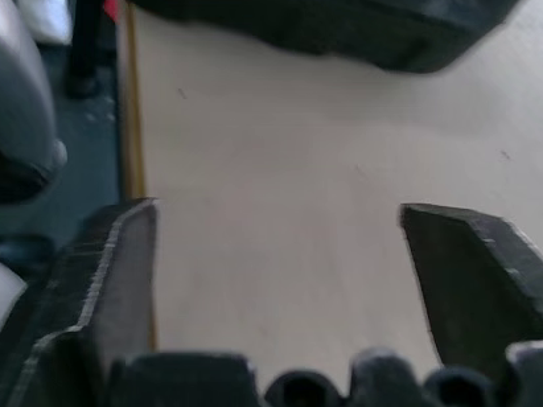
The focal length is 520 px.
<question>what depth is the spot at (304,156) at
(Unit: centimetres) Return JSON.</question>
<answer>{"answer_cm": 16.8}</answer>
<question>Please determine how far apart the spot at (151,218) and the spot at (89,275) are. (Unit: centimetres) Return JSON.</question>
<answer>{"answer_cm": 5.0}</answer>
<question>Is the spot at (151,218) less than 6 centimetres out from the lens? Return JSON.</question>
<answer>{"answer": false}</answer>
